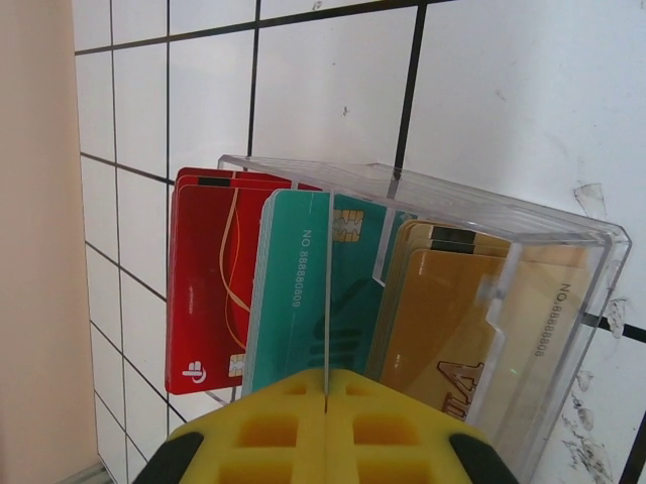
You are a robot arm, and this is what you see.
<question>Estimate depth: pixel <455, 363>. Reply in plain English.</question>
<answer>The scene depth at pixel <455, 363> is 11.6 cm.</answer>
<question>Along the viewing direction, how far away is pixel <426, 255>? Reply in plain English.</question>
<answer>The distance between the camera and pixel <426, 255> comes out to 10.9 cm.</answer>
<question>Estimate, in the real 3D scene, the distance from pixel <50, 393> to pixel <54, 160>. Reply in plain English.</question>
<answer>From pixel <50, 393> to pixel <54, 160> it is 29.6 cm.</answer>
<question>Tell me: pixel <54, 160> or pixel <50, 393>, which is nearer the camera? Reply in plain English.</question>
<answer>In this photo, of pixel <54, 160> and pixel <50, 393>, the one closer to the camera is pixel <54, 160>.</answer>
<question>From this vantage point, how far off is pixel <42, 193>? Reply in plain English.</question>
<answer>Pixel <42, 193> is at a depth of 44.0 cm.</answer>
<question>Which is farther from the spot the photo was taken from, pixel <61, 149> or pixel <552, 433>? Reply in plain English.</question>
<answer>Checking pixel <61, 149> against pixel <552, 433>, the farther from the camera turns out to be pixel <61, 149>.</answer>
<question>What is the distance between pixel <552, 433> and pixel <426, 255>, measured point to point? Reply in plain English.</question>
<answer>Going straight from pixel <552, 433> to pixel <426, 255> covers 8.4 cm.</answer>
